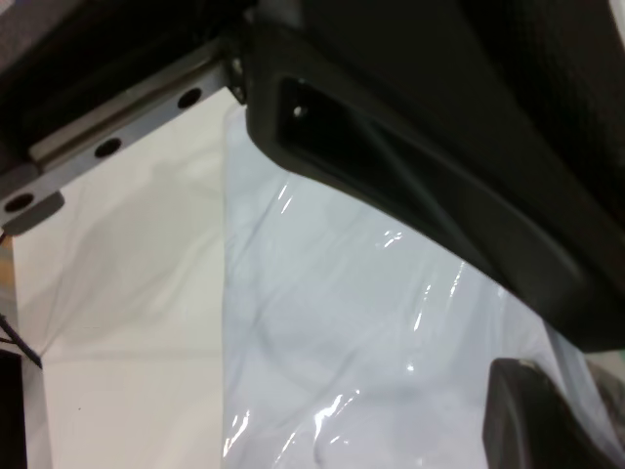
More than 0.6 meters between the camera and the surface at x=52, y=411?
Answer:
no
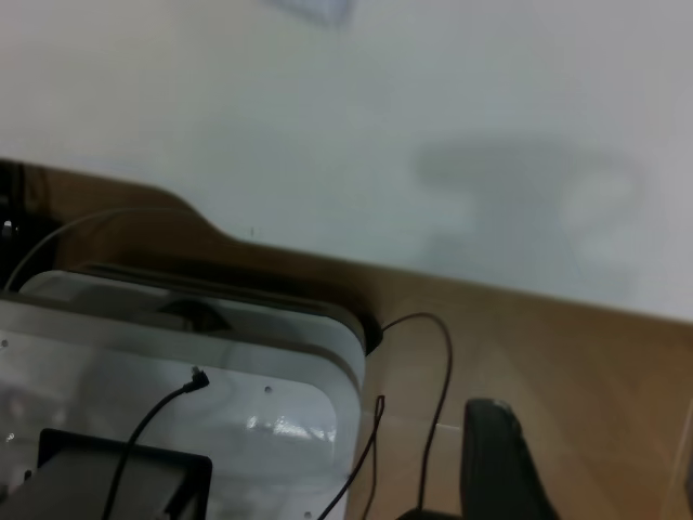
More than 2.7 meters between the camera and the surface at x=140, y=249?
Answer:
no
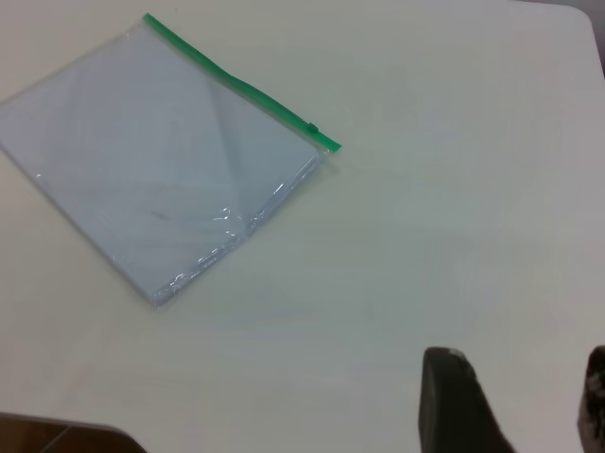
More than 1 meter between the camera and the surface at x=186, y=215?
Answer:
no
